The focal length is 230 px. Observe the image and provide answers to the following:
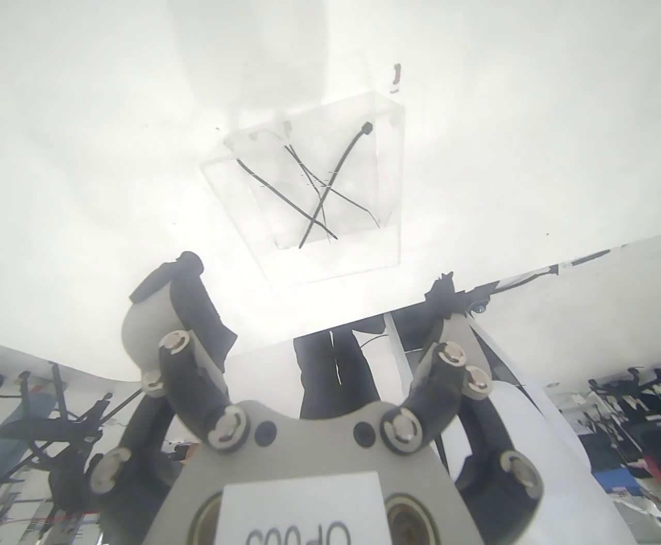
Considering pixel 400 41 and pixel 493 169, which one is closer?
pixel 400 41

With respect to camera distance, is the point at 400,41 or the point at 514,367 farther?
the point at 514,367

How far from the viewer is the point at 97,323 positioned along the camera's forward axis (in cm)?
25.7

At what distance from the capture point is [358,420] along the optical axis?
63 mm

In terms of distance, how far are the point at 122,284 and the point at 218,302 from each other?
0.086m

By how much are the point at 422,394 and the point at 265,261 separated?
16.4 centimetres

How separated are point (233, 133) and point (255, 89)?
1.05 inches

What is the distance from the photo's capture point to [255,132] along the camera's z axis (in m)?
0.136

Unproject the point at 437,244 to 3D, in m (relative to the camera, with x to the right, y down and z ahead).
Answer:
(0.106, -0.023, 0.203)

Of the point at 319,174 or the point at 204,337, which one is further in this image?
the point at 319,174

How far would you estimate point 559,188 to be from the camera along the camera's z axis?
171 mm

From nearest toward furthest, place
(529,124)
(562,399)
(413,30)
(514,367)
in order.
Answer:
(413,30)
(529,124)
(514,367)
(562,399)

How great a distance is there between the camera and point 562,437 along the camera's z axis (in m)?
0.342

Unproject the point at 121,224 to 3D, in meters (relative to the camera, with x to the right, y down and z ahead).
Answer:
(-0.148, -0.035, 0.174)

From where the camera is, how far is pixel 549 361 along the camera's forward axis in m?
2.135

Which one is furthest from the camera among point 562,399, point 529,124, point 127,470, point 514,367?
point 562,399

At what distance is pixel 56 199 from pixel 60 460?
248.2 centimetres

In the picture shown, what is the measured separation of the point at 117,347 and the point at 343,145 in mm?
353

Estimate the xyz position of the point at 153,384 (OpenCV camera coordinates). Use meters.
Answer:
(-0.053, 0.037, 0.074)

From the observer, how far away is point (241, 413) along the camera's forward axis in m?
0.062

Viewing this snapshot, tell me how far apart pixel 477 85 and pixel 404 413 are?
0.165 m

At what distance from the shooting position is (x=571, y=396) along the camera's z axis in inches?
107.06

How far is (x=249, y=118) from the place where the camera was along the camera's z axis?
0.431ft
